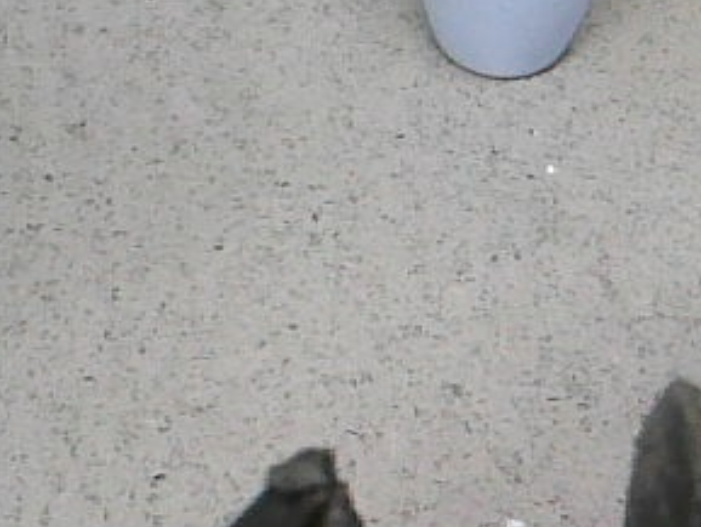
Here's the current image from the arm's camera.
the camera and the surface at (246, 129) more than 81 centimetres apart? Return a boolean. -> false
